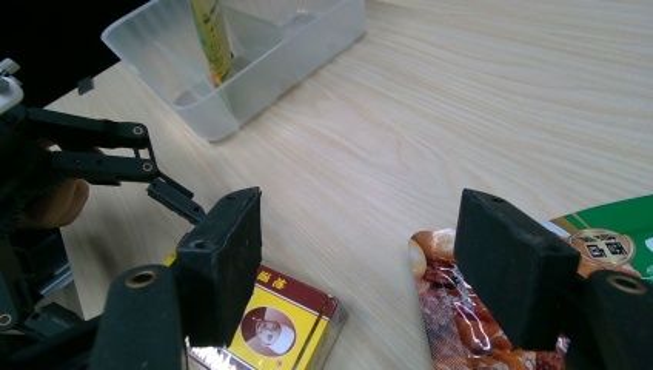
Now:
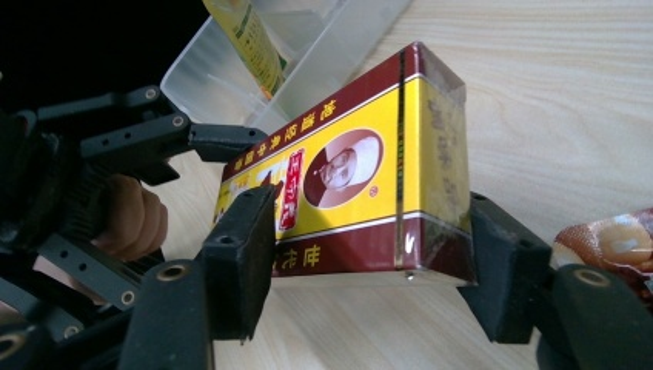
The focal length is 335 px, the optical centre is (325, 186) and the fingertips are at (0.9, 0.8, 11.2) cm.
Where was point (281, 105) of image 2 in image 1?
[227, 93]
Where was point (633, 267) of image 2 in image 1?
[448, 259]
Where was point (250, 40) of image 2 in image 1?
[214, 29]
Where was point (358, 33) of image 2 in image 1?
[305, 55]
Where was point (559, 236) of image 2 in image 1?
[414, 236]
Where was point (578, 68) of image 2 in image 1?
[450, 132]
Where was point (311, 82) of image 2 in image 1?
[257, 83]
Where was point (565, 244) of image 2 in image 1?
[417, 241]
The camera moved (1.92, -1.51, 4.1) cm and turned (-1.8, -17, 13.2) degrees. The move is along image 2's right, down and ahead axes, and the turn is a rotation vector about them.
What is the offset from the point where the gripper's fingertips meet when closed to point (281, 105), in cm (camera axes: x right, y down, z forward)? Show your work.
Match in image 1: (227, 93)
Lens distortion: small
Corrected for the turn = (227, 93) rotated by (1.8, 17, -13.2) degrees = (309, 99)
Disparity in x = 309 − 281 = 28 px
Pixels from centre = 309 − 325 = -16 px
Depth = (focal length × move right − pixels from centre × move ahead) / disparity = (335 × 1.92 − (-16) × 4.1) / 28 = (643.2 − (-65.6)) / 28 = 708.8 / 28 = 25.3 cm
Right of the camera = (x − centre x) × depth / focal length = (281 − 325) × 25.3 / 335 = -3.3 cm
Down from the camera = (y − centre y) × depth / focal length = (105 − 186) × 25.3 / 335 = -6.1 cm
From the fingertips = (right, down, depth) − fingertips = (-3.3, -6.1, 25.3) − (0.9, 0.8, 11.2) = (-4.2, -6.9, 14.1) cm
Is that point where the fingertips would close? no
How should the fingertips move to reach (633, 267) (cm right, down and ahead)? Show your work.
Match in image 1: (448, 259)
Lens distortion: small
Corrected for the turn = (448, 259) rotated by (1.8, 17, -13.2) degrees = (593, 212)
Disparity in y = 212 − 267 = -55 px
Pixels from centre = 212 − 186 = 26 px
Depth = (focal length × move down − pixels from centre × move ahead) / disparity = (335 × (-1.51) − 26 × 4.1) / (-55) = (-505.85 − 106.6) / (-55) = -612.45 / (-55) = 11.1 cm
Right of the camera = (x − centre x) × depth / focal length = (633 − 325) × 11.1 / 335 = 10.2 cm
Down from the camera = (y − centre y) × depth / focal length = (267 − 186) × 11.1 / 335 = 2.7 cm
From the fingertips = (right, down, depth) − fingertips = (10.2, 2.7, 11.1) − (0.9, 0.8, 11.2) = (9.3, 1.9, -0.1) cm
Is that point where the fingertips would close? no
